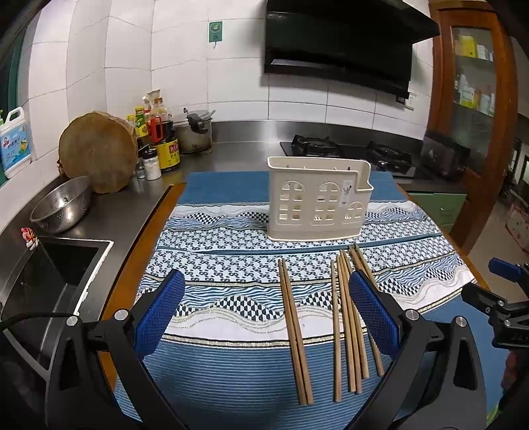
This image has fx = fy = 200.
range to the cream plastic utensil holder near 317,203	0.337 m.
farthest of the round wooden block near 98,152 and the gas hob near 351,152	The gas hob.
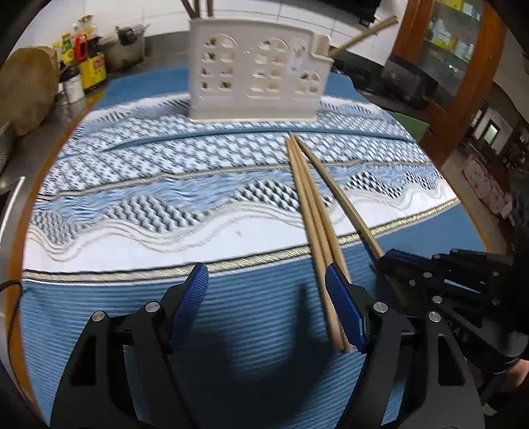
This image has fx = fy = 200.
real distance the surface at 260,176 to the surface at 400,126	0.393 m.
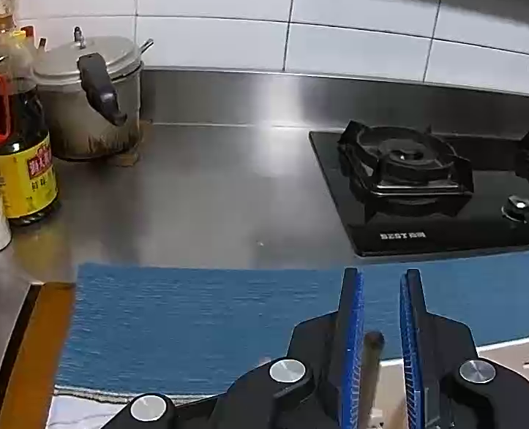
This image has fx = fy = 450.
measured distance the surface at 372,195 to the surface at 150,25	0.569 m.
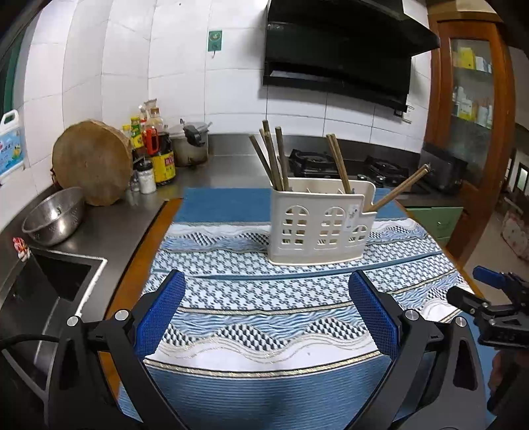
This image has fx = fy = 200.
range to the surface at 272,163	0.267 m.
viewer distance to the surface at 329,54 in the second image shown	0.206 m.
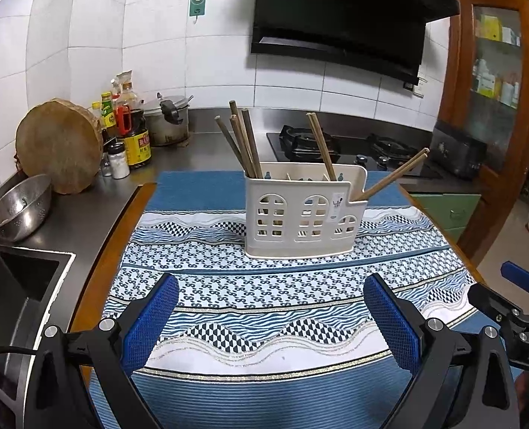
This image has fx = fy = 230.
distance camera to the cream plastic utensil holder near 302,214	0.330 m.
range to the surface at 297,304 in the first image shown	0.272 m.
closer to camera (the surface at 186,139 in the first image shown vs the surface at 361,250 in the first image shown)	The surface at 361,250 in the first image shown.
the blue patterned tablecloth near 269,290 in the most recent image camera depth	0.327 m.
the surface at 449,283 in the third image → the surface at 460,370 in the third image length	0.463 m.
